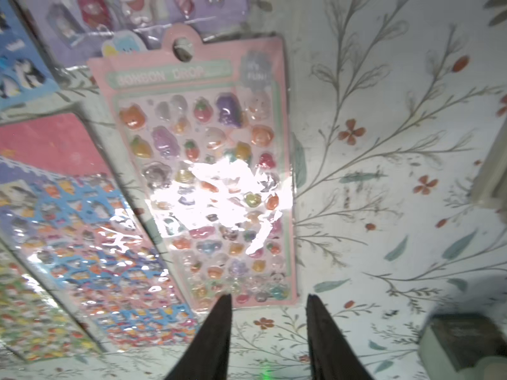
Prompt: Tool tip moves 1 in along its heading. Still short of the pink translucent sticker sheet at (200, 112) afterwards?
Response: yes

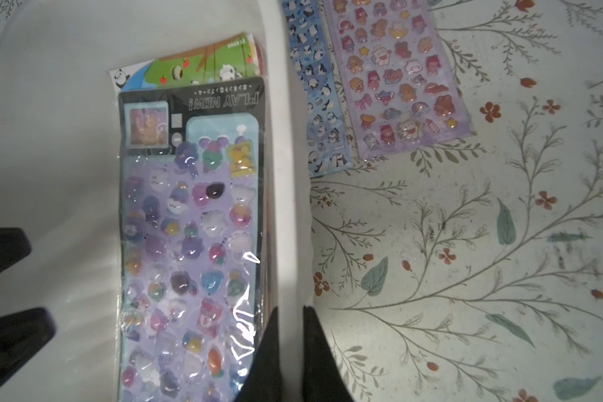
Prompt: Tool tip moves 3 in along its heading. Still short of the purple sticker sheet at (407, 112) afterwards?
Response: yes

